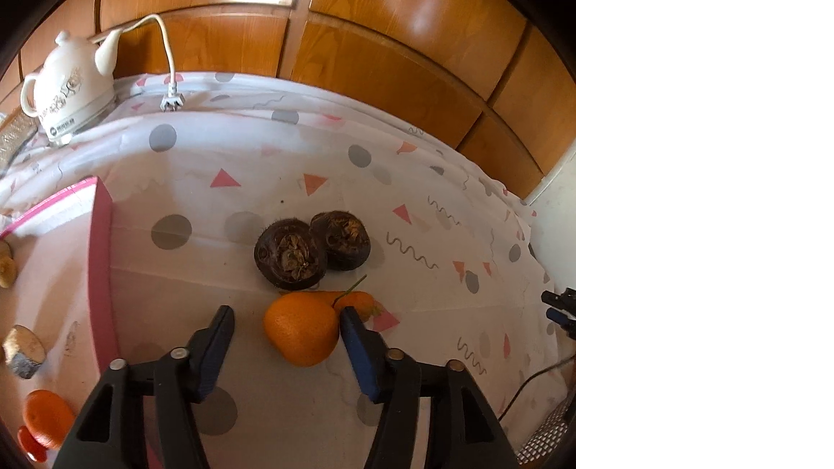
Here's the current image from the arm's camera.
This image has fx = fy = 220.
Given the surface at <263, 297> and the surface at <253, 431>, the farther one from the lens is the surface at <263, 297>.
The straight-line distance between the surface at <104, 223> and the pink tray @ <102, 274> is 4.2cm.
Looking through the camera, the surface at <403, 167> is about 24.4cm away.
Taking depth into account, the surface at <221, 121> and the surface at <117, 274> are 17.2cm apart.
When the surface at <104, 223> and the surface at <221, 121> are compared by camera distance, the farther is the surface at <221, 121>.
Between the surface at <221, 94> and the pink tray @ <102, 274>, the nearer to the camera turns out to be the pink tray @ <102, 274>.
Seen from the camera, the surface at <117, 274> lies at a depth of 11.7cm.
